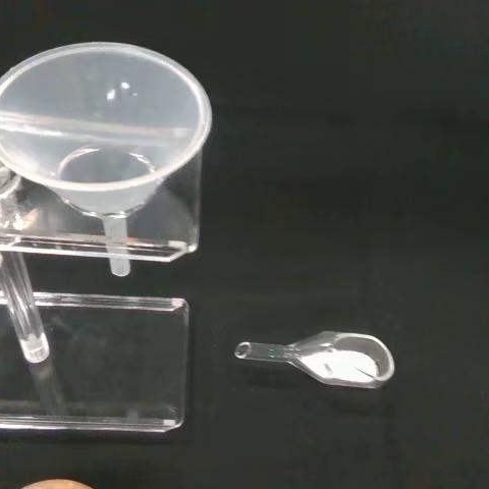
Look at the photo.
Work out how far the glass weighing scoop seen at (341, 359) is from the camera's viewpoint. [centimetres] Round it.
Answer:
43
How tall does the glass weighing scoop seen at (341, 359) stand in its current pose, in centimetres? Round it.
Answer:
2
